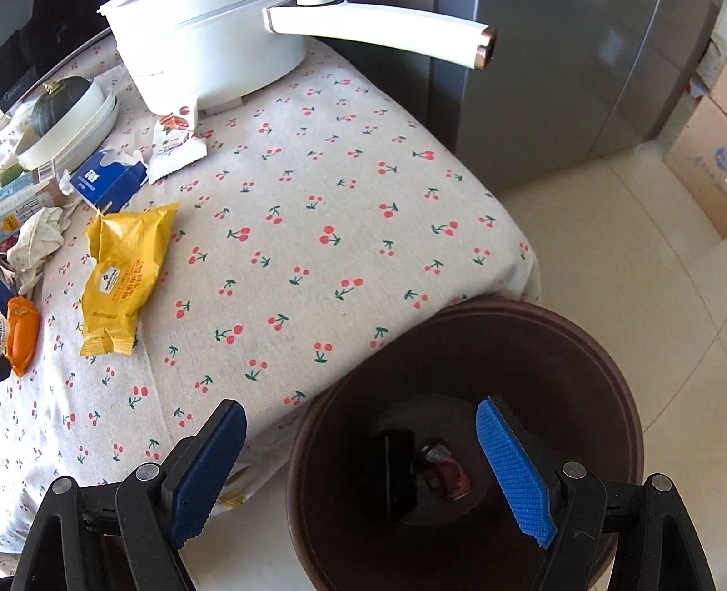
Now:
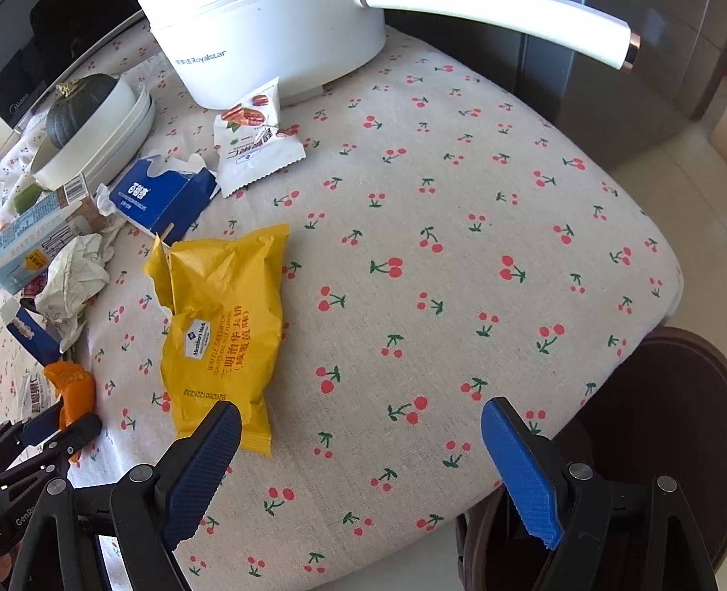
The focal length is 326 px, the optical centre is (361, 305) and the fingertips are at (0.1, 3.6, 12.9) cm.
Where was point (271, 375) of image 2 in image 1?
[145, 301]
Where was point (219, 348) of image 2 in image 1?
[121, 287]
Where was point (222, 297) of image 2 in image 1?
[131, 253]
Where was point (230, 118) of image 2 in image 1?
[166, 123]
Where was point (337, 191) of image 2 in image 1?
[223, 181]
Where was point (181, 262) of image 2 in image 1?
[108, 227]
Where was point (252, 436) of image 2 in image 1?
[124, 341]
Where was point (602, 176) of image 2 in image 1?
[450, 165]
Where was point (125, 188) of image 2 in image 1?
[83, 174]
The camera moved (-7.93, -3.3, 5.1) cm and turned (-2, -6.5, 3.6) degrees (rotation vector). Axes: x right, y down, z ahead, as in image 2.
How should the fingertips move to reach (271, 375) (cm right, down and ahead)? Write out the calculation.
In image 1: (145, 301)
Lens distortion: too large to triangulate
Estimated depth ≈ 14.3 cm
Right of the camera ≈ -4.2 cm
Down from the camera ≈ 3.2 cm
From the fingertips = (right, down, depth) - fingertips = (-4.2, 3.2, 14.3) - (0.1, 3.6, 12.9) = (-4.3, -0.4, 1.4) cm
Between the fingers? maybe
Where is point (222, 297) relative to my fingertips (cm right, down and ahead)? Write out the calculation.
In image 1: (131, 253)
Lens distortion: too large to triangulate
Estimated depth ≈ 16.8 cm
Right of the camera ≈ -7.7 cm
Down from the camera ≈ -0.5 cm
From the fingertips = (right, down, depth) - fingertips = (-7.7, -0.5, 16.8) - (0.1, 3.6, 12.9) = (-7.8, -4.1, 3.9) cm
Between the fingers? no
